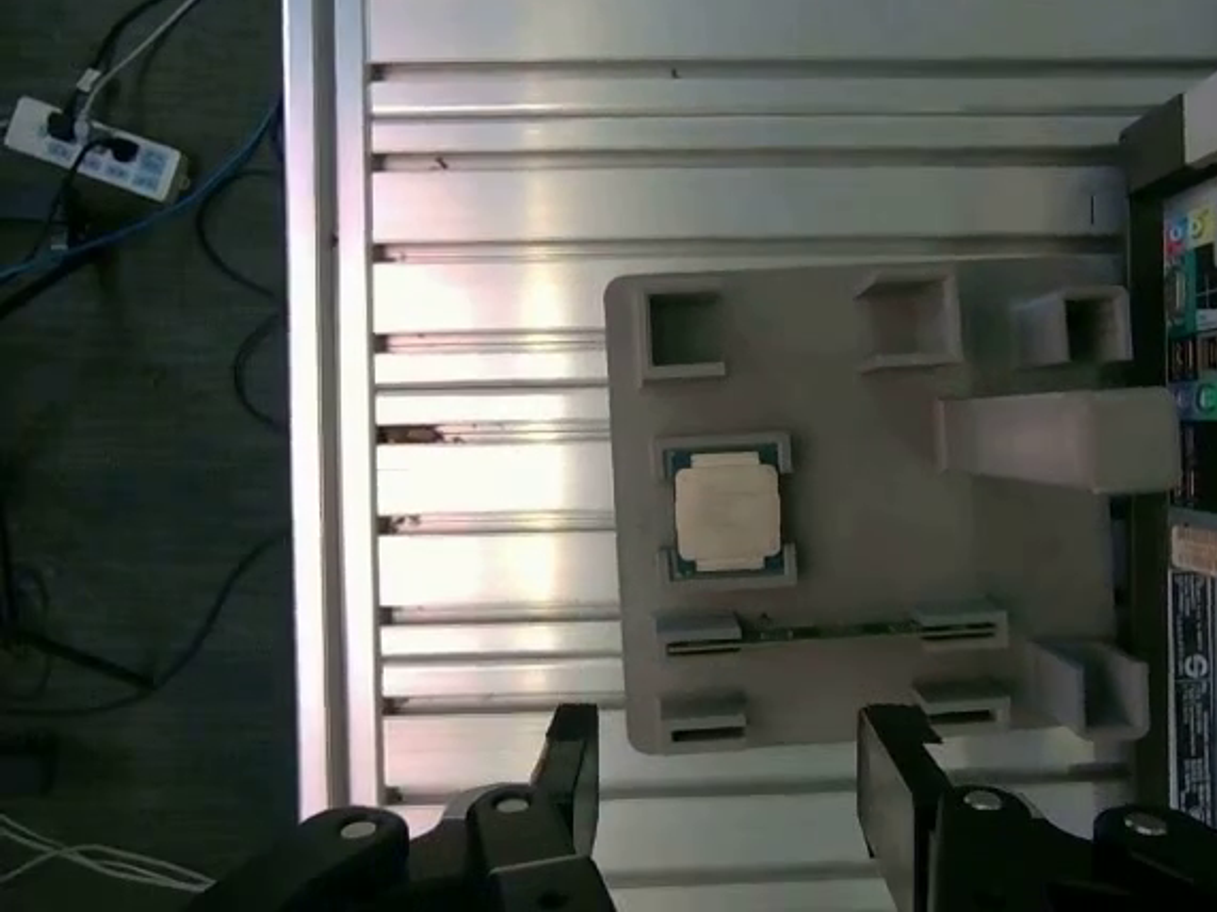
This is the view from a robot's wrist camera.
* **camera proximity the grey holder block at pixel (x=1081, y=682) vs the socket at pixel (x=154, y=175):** grey holder block
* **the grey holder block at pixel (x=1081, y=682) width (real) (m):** 0.047
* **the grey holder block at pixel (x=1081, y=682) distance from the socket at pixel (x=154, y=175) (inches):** 49.8
